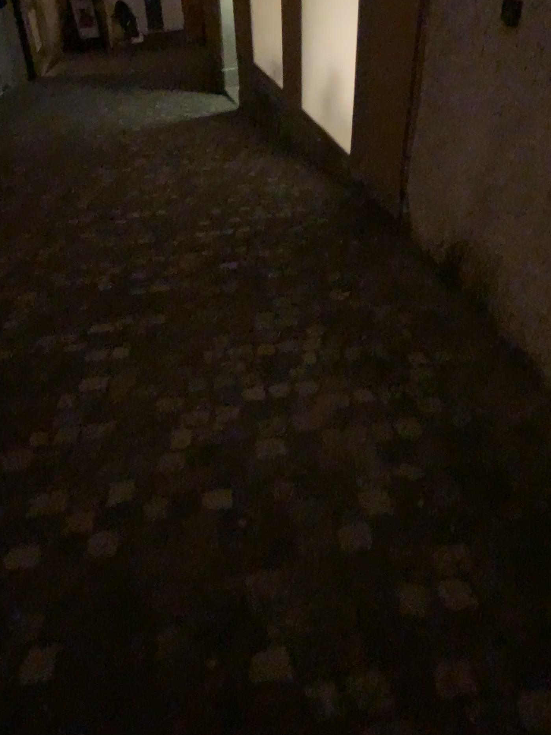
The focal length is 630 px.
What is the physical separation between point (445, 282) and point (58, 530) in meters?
1.92

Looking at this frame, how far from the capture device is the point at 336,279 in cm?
297

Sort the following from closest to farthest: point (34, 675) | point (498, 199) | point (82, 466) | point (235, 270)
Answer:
point (34, 675) < point (82, 466) < point (498, 199) < point (235, 270)

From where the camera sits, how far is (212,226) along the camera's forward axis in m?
3.72

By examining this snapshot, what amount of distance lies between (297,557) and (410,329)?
48.5 inches

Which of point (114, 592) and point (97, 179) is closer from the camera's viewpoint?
point (114, 592)

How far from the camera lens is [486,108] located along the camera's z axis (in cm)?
231

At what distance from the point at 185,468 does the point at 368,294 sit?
133cm

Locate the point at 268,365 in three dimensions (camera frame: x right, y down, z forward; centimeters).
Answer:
(-3, -1, 234)

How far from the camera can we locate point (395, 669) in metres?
1.30

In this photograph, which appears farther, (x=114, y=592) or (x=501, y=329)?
(x=501, y=329)

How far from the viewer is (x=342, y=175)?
4.38 m

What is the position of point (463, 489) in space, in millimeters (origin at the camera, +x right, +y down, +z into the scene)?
(518, 336, 1735)

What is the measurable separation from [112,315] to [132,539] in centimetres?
137

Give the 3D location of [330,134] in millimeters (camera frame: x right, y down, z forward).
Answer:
(409, -1733, 4653)

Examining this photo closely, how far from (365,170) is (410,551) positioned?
9.42 feet

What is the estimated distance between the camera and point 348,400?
212cm

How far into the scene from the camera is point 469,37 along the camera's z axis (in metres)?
2.42

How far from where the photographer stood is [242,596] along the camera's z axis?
4.87 ft

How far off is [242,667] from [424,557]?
1.70 feet

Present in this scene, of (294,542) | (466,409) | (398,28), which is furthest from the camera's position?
(398,28)

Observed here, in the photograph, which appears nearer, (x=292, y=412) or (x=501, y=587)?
(x=501, y=587)

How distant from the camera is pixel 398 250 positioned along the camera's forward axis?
10.7 ft
